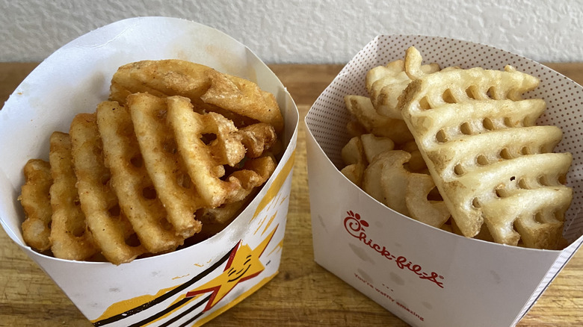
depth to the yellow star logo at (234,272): 0.241 m
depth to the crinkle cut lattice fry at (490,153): 0.223 m
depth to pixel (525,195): 0.215 m
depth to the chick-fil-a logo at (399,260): 0.231 m
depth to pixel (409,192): 0.222 m
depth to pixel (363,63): 0.270 m
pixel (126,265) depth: 0.206 m
